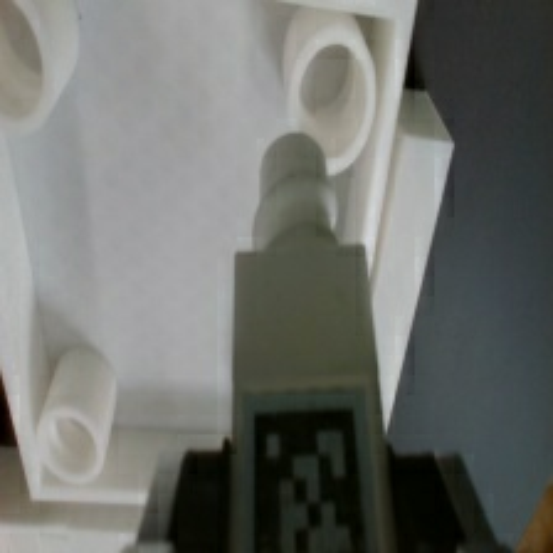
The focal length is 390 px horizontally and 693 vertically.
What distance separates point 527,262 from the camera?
0.693ft

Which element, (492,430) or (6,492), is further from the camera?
(492,430)

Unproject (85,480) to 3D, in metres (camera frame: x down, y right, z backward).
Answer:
(0.060, -0.100, -0.201)

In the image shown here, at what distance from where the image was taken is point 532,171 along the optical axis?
193 millimetres

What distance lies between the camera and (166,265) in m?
0.20

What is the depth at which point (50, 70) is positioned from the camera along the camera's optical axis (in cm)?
14.7

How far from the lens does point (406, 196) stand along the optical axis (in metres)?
0.16

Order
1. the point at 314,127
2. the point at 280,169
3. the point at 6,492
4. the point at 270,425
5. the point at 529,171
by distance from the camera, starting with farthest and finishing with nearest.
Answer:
1. the point at 6,492
2. the point at 529,171
3. the point at 314,127
4. the point at 280,169
5. the point at 270,425

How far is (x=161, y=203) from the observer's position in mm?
182

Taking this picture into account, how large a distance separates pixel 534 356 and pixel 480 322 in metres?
0.04

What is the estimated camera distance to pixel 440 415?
0.809 feet

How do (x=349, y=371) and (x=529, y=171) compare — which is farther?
(x=529, y=171)

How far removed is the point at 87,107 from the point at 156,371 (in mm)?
88

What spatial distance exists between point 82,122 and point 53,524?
129 millimetres

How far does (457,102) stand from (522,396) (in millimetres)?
131

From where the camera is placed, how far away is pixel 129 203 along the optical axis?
0.18 metres

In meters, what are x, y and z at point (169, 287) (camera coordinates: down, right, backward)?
(0.004, -0.057, -0.199)

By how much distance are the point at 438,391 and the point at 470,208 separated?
0.238 ft

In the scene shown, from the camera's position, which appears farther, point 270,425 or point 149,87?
point 149,87

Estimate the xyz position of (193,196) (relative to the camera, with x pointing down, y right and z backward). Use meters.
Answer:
(-0.020, -0.041, -0.183)

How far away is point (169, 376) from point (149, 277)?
39 millimetres

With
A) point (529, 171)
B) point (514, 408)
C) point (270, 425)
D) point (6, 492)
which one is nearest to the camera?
point (270, 425)

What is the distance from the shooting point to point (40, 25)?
14.0 cm
